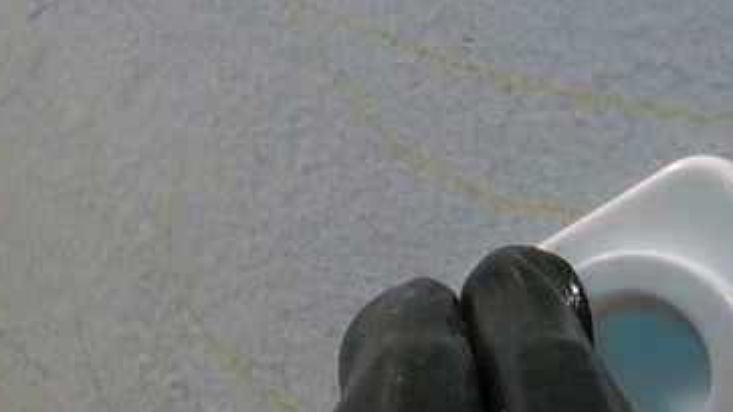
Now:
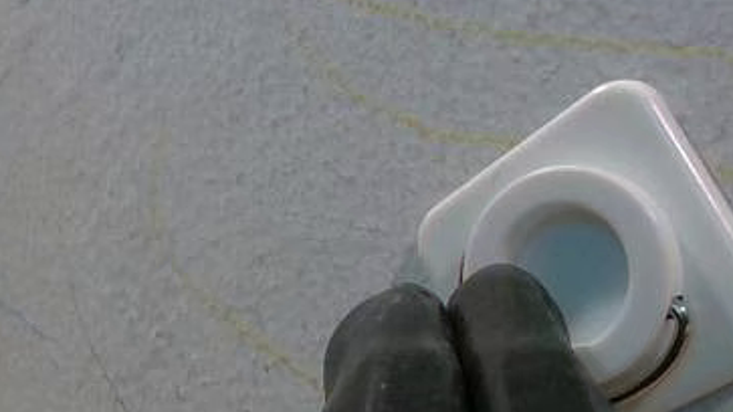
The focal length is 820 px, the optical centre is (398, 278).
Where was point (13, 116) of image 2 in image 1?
[19, 136]
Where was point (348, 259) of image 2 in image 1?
hidden
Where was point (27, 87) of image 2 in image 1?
[35, 107]
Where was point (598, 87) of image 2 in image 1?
[676, 161]
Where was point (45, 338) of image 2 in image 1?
[49, 375]
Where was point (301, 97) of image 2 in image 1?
[337, 143]
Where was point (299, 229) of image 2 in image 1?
[331, 285]
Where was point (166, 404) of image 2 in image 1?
out of view
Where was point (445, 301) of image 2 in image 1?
moved
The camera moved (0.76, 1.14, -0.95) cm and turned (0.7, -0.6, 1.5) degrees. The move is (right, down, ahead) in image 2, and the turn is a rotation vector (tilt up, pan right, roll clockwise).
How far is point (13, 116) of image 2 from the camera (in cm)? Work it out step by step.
In image 1: (19, 136)
Lens distortion: small
Corrected for the turn = (19, 136) rotated by (-0.7, 0.6, -1.5) degrees = (27, 157)
Disparity in y = 157 - 116 = 41 px
Pixels from centre = 157 - 278 = -121 px
Depth = (focal length * move down - pixels from centre * move ahead) / disparity = (820 * 1.14 - (-121) * (-0.95)) / 41 = (934.8 - 114.95) / 41 = 819.85 / 41 = 20.0 cm
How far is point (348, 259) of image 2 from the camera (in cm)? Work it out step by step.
In image 1: hidden, so can't triangulate
Depth by eye: about 13.2 cm
